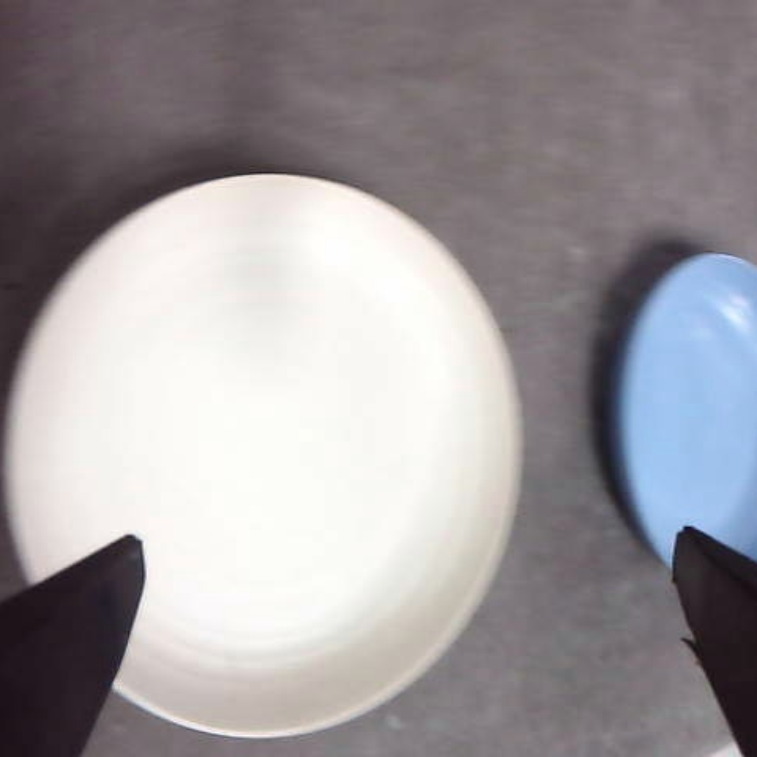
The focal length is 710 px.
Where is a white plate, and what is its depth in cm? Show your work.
Position in the image: (262, 450)
Opposite edges: (97, 239), (435, 662)
Span in the image = sqrt((435 - 97)^2 + (662 - 239)^2) = 541 px
Actual span ≈ 21.0 cm
Distance = focal length * actual span / span in the image = 710 * 21.0 / 541 = 27.6 cm
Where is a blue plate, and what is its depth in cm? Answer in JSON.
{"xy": [716, 402], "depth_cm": 44.6}
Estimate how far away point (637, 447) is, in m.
0.399
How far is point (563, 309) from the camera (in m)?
0.383
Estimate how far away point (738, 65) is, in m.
0.492
